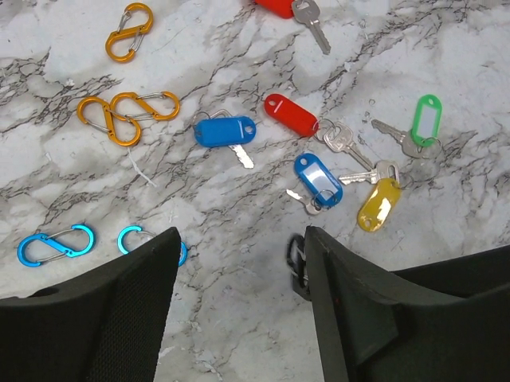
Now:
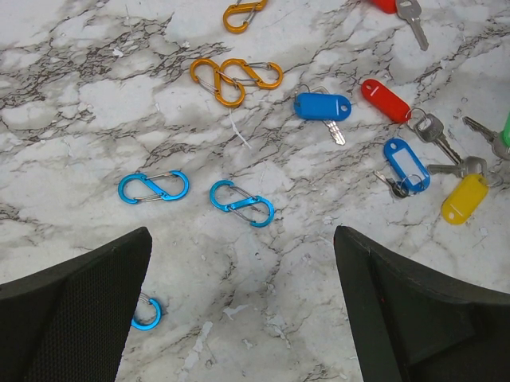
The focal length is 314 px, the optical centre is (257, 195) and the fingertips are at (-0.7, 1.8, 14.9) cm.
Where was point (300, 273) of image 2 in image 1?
[223, 305]
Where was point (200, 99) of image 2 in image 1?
[94, 142]
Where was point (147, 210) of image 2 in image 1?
[55, 269]
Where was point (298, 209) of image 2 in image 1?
[213, 242]
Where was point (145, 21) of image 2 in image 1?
[19, 61]
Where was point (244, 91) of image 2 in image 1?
[140, 127]
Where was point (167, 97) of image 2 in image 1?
[58, 144]
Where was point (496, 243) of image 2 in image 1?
[413, 243]
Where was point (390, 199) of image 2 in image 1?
[306, 216]
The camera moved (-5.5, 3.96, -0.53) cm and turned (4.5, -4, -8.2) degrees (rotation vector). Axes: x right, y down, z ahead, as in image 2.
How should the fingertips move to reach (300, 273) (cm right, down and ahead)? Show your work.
Same point in image 1: (223, 305)
Lens distortion: small
Without the rotation = (223, 305) rotated by (-4.5, 4, 8.2) degrees = (227, 328)
Shift in x = 227 - 300 = -73 px
Pixels from centre = 227 - 257 = -30 px
Depth = (focal length * move right - pixels from centre * move ahead) / shift = (314 * (-5.5) - (-30) * (-0.53)) / (-73) = (-1727 - 15.9) / (-73) = -1742.9 / (-73) = 23.9 cm
Right of the camera = (x - centre x) * depth / focal length = (300 - 257) * 23.9 / 314 = 3.3 cm
Down from the camera = (y - centre y) * depth / focal length = (273 - 195) * 23.9 / 314 = 5.9 cm
From the fingertips = (right, down, depth) - fingertips = (3.3, 5.9, 23.9) - (-0.7, 1.8, 14.9) = (4.0, 4.1, 9.0) cm
Between the fingers? no
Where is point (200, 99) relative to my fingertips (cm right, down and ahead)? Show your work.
Same point in image 1: (94, 142)
Lens distortion: small
Without the rotation = (94, 142) rotated by (-4.5, 4, 8.2) degrees = (130, 148)
Shift in x = 130 - 200 = -70 px
Pixels from centre = 130 - 257 = -127 px
Depth = (focal length * move right - pixels from centre * move ahead) / shift = (314 * (-5.5) - (-127) * (-0.53)) / (-70) = (-1727 - 67.31) / (-70) = -1794.31 / (-70) = 25.6 cm
Right of the camera = (x - centre x) * depth / focal length = (200 - 257) * 25.6 / 314 = -4.6 cm
Down from the camera = (y - centre y) * depth / focal length = (99 - 195) * 25.6 / 314 = -7.8 cm
From the fingertips = (right, down, depth) - fingertips = (-4.6, -7.8, 25.6) - (-0.7, 1.8, 14.9) = (-3.9, -9.6, 10.7) cm
Between the fingers? no
